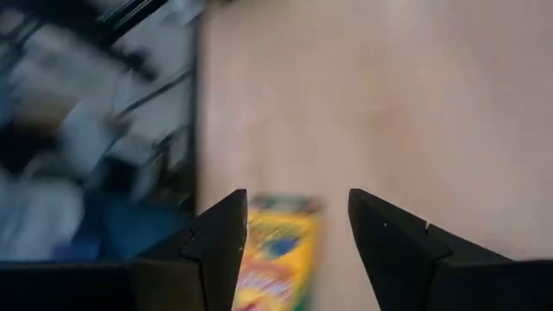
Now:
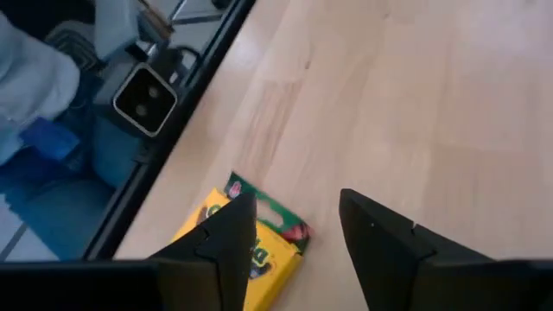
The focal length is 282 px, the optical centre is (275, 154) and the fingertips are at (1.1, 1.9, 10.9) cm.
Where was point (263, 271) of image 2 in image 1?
[295, 242]
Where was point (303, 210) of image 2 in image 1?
[311, 193]
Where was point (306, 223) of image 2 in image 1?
[316, 197]
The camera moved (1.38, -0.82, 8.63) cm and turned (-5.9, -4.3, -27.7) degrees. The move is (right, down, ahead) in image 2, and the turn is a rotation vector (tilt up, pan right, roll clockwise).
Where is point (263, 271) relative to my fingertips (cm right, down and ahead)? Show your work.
Same point in image 1: (295, 242)
Lens distortion: small
With the camera's turn undone = (295, 242) rotated by (5.9, 4.3, 27.7) degrees = (279, 216)
Parallax in y = 216 − 271 = -55 px
Pixels from centre = 216 − 154 = 62 px
Depth = (focal length × move down − pixels from centre × move ahead) ÷ parallax = (282 × (-0.82) − 62 × 8.63) ÷ (-55) = (-231.24 − 535.06) ÷ (-55) = -766.3 ÷ (-55) = 13.9 cm
Right of the camera = (x − centre x) × depth ÷ focal length = (263 − 275) × 13.9 ÷ 282 = -0.6 cm
Down from the camera = (y − centre y) × depth ÷ focal length = (271 − 154) × 13.9 ÷ 282 = 5.8 cm
Offset = (right, down, depth) − fingertips = (-0.6, 5.8, 13.9) − (1.1, 1.9, 10.9) = (-1.7, 3.9, 3.0) cm
Would closing now pinch that exact spot? no
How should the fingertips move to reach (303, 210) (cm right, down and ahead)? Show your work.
Same point in image 1: (311, 193)
Lens distortion: small
With the camera's turn undone = (311, 193) rotated by (5.9, 4.3, 27.7) degrees = (316, 182)
Parallax in y = 182 − 210 = -28 px
Pixels from centre = 182 − 154 = 28 px
Depth = (focal length × move down − pixels from centre × move ahead) ÷ parallax = (282 × (-0.82) − 28 × 8.63) ÷ (-28) = (-231.24 − 241.64) ÷ (-28) = -472.88 ÷ (-28) = 16.9 cm
Right of the camera = (x − centre x) × depth ÷ focal length = (303 − 275) × 16.9 ÷ 282 = 1.7 cm
Down from the camera = (y − centre y) × depth ÷ focal length = (210 − 154) × 16.9 ÷ 282 = 3.4 cm
Offset = (right, down, depth) − fingertips = (1.7, 3.4, 16.9) − (1.1, 1.9, 10.9) = (0.6, 1.5, 6.0) cm
Would closing now pinch that exact spot? no
